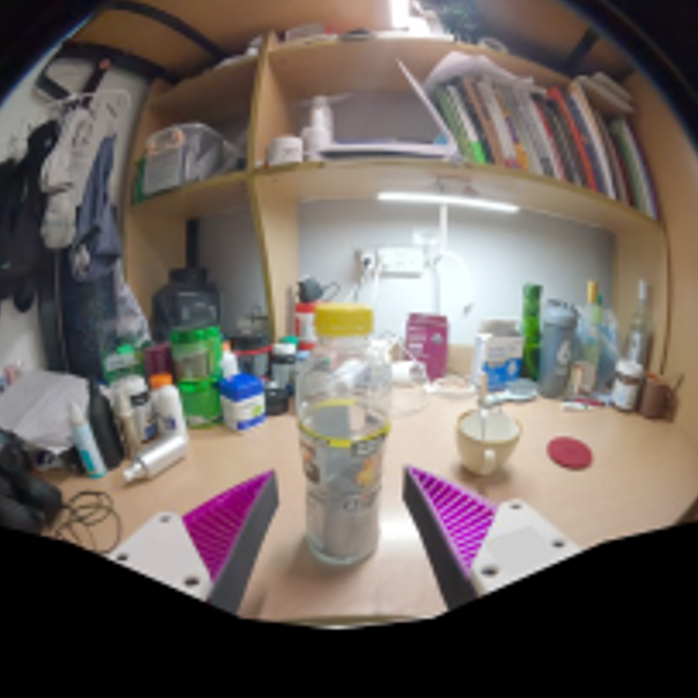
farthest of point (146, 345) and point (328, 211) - point (328, 211)
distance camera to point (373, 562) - 9 in
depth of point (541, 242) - 30 in
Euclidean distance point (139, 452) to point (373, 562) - 13 in
